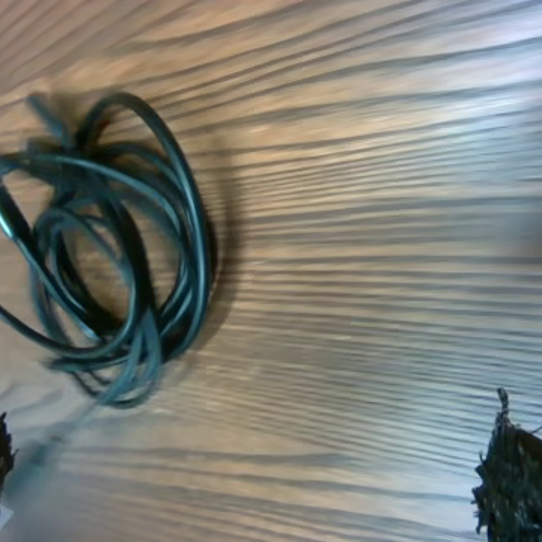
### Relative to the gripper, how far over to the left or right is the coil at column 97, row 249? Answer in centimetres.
Close to 7.2 cm to the left.

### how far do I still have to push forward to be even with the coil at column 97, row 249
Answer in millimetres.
Still 140 mm.

